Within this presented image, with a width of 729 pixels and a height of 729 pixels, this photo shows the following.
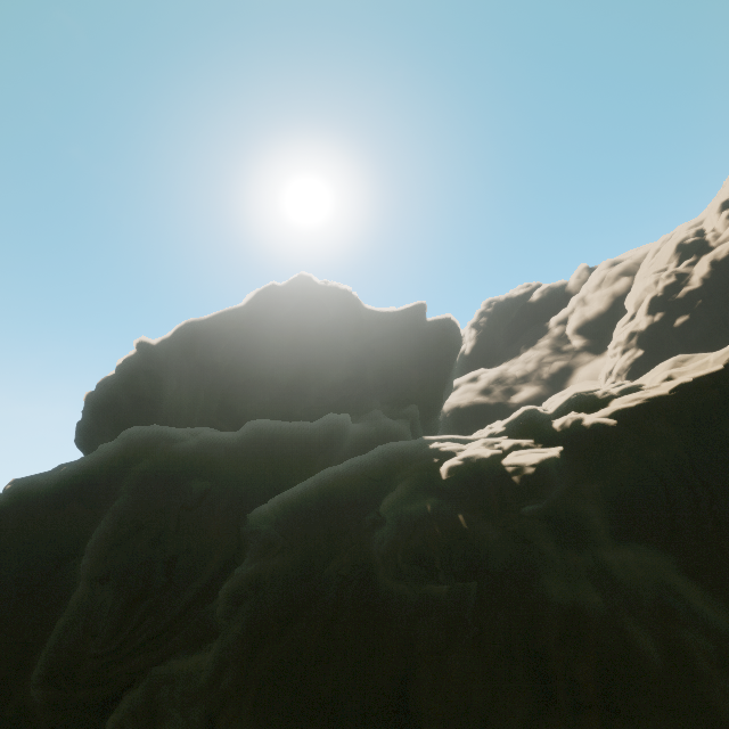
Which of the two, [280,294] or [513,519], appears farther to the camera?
[280,294]

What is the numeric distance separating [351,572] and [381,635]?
7.18ft

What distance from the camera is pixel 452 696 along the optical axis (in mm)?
10086

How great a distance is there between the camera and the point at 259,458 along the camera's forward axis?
2133 cm

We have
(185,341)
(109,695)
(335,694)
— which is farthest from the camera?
(185,341)

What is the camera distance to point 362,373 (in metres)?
42.6

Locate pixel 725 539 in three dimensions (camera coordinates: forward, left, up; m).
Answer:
(12.70, -12.56, -6.09)

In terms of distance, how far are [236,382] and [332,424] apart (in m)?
15.6

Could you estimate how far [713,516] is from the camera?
1316 cm

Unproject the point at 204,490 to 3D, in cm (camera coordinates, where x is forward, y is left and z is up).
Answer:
(1762, 774, -609)

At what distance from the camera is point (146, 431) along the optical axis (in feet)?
66.2

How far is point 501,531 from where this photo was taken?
12086 mm

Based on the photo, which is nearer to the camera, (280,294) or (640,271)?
(280,294)

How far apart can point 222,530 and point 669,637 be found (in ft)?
56.6

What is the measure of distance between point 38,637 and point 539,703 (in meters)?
20.7

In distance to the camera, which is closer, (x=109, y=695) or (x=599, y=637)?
(x=599, y=637)

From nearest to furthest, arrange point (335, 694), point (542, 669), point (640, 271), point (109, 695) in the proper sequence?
point (542, 669), point (335, 694), point (109, 695), point (640, 271)

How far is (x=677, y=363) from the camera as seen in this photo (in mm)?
16531

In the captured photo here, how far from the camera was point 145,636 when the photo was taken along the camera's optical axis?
50.8 ft

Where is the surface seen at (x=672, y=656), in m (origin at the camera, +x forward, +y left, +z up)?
(9.72, -8.22, -7.79)

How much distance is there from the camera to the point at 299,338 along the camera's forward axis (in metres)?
38.9

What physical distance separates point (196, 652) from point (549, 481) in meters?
16.9

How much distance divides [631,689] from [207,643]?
16897mm
